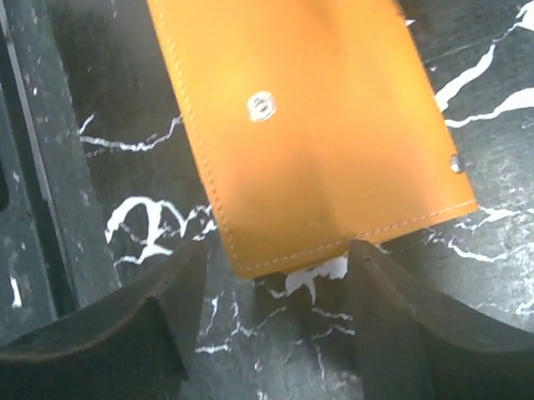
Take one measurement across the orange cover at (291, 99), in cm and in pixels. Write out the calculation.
Actual size ~ 7.7 cm
Edge pixels: (189, 135), (417, 57)
Apparent size = sqrt((417 - 189)**2 + (135 - 57)**2) = 241 px
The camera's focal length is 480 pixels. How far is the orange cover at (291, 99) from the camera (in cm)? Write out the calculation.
Depth = focal length * actual size / apparent size = 480 * 7.7 / 241 = 15.3 cm
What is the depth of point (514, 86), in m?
0.157
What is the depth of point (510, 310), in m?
0.156
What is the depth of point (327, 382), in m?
0.172
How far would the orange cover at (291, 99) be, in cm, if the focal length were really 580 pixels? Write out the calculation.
Depth = focal length * actual size / apparent size = 580 * 7.7 / 241 = 18.5 cm
